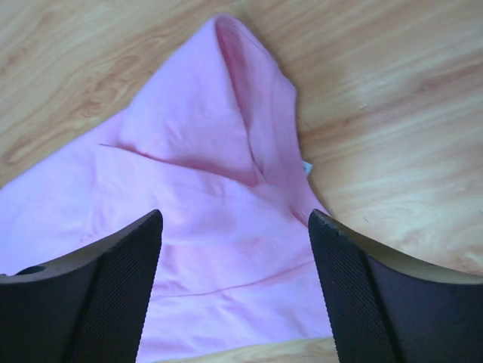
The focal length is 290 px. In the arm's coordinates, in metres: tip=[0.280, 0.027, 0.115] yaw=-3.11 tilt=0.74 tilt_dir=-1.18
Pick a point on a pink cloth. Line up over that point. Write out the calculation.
Pink cloth: at (201, 149)
Spot straight below the gripper: (272, 185)
Error right in the picture ≈ -0.061 m
Error up in the picture ≈ 0.027 m
Picture right, in the arm's axes = (cos(yaw), sin(yaw)) = (cos(-3.11), sin(-3.11)) = (-1.000, -0.032)
Picture up, in the arm's axes = (-sin(yaw), cos(yaw)) = (0.032, -1.000)
Move = error right * picture right + error up * picture up = -0.061 * (-1.000, -0.032) + 0.027 * (0.032, -1.000) = (0.062, -0.025) m
Target = tip + move = (0.280, 0.027) + (0.062, -0.025) = (0.342, 0.002) m
Distance to move = sqrt(0.062^2 + (-0.025)^2) = 0.067 m
Lined up already (within 0.02 m)? 0.067 >= 0.02, so no
